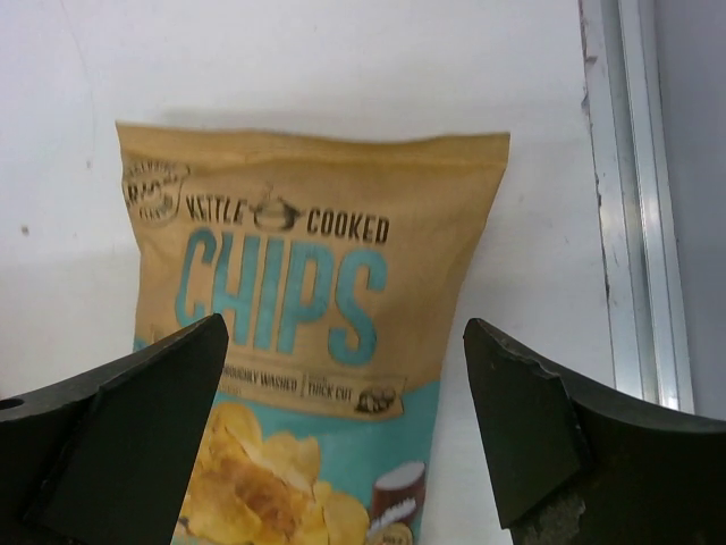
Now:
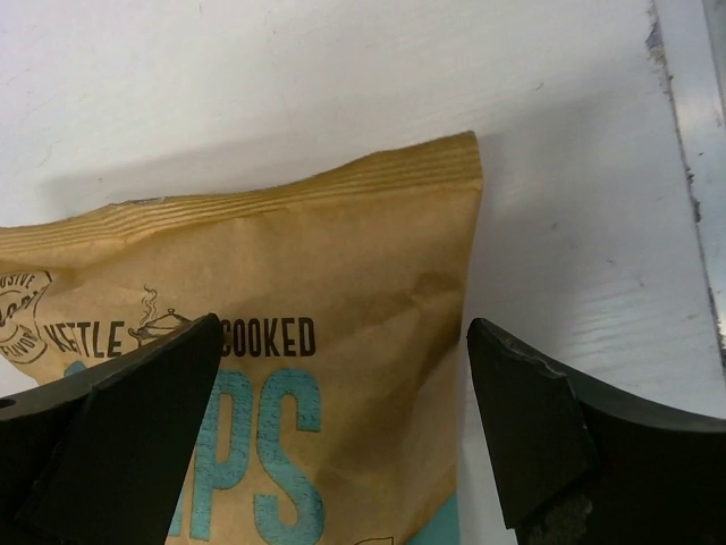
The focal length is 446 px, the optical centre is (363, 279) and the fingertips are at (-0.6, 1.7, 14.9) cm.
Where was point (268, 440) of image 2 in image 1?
[343, 293]
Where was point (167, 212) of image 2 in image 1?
[287, 145]
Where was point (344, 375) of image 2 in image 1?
[403, 260]
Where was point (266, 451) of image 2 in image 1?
[341, 299]
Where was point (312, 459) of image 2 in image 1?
[375, 309]
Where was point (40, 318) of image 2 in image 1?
[184, 190]
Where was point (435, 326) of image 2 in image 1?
[463, 242]
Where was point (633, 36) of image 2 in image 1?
[574, 98]
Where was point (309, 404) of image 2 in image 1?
[377, 273]
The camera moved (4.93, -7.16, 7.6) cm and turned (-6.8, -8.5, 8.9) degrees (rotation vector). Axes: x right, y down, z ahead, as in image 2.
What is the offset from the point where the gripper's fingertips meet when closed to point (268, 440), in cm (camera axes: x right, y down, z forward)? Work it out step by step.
Match in image 1: (343, 293)
Lens distortion: small
Corrected for the turn = (343, 293) rotated by (6.8, 8.5, -8.9) degrees = (407, 238)
Disparity in y = 238 − 440 = -202 px
Pixels from centre = 238 − 279 = -41 px
Depth = (focal length × move down − pixels from centre × move ahead) / disparity = (446 × (-7.16) − (-41) × 7.6) / (-202) = (-3193.36 − (-311.6)) / (-202) = -2881.76 / (-202) = 14.3 cm
Right of the camera = (x − centre x) × depth / focal length = (268 − 363) × 14.3 / 446 = -3.0 cm
Down from the camera = (y − centre y) × depth / focal length = (440 − 279) × 14.3 / 446 = 5.2 cm
From the fingertips = (right, down, depth) − fingertips = (-3.0, 5.2, 14.3) − (-0.6, 1.7, 14.9) = (-2.4, 3.5, -0.6) cm
Between the fingers? maybe
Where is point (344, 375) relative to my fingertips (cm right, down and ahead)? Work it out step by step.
Match in image 1: (403, 260)
Lens distortion: small
Corrected for the turn = (403, 260) rotated by (6.8, 8.5, -8.9) degrees = (464, 194)
Disparity in y = 194 − 375 = -181 px
Pixels from centre = 194 − 279 = -85 px
Depth = (focal length × move down − pixels from centre × move ahead) / disparity = (446 × (-7.16) − (-85) × 7.6) / (-181) = (-3193.36 − (-646)) / (-181) = -2547.36 / (-181) = 14.1 cm
Right of the camera = (x − centre x) × depth / focal length = (344 − 363) × 14.1 / 446 = -0.6 cm
Down from the camera = (y − centre y) × depth / focal length = (375 − 279) × 14.1 / 446 = 3.0 cm
From the fingertips = (right, down, depth) − fingertips = (-0.6, 3.0, 14.1) − (-0.6, 1.7, 14.9) = (0.0, 1.3, -0.8) cm
Between the fingers? yes
